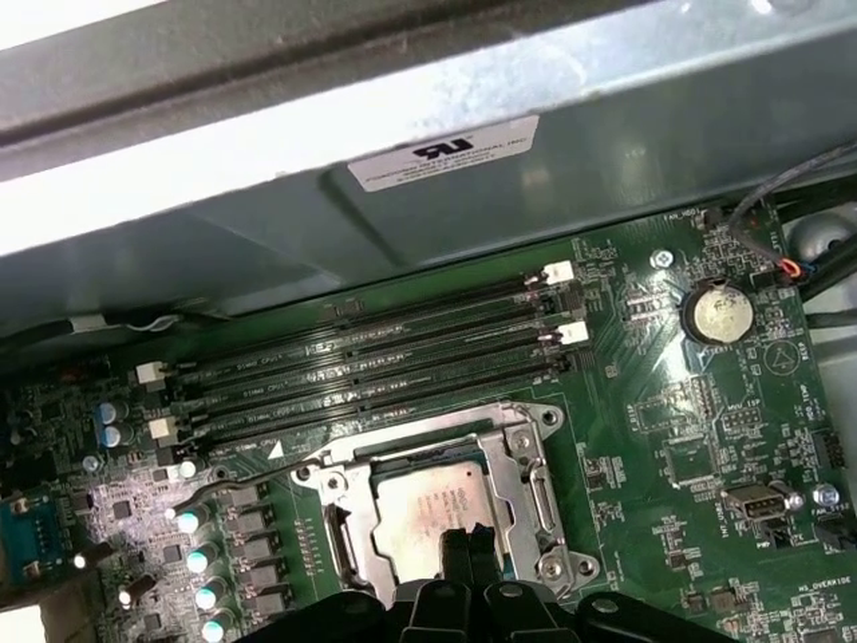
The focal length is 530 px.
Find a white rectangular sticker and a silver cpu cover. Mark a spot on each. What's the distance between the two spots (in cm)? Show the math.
White rectangular sticker: pixel (506, 139), depth: about 8.7 cm
Silver cpu cover: pixel (397, 485), depth: about 18.9 cm
Gap in the image plane: about 9.0 cm
Depth gap = 18.9 - 8.7 = 10.2 cm
Straight-line distance = sqrt(gap in the image plane^2 + depth gap^2) = sqrt(9.0^2 + 10.2^2) = 13.6 cm
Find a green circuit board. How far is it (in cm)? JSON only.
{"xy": [679, 421], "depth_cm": 19.0}
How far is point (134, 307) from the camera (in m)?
0.166
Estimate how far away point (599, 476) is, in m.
0.191
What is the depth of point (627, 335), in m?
0.191
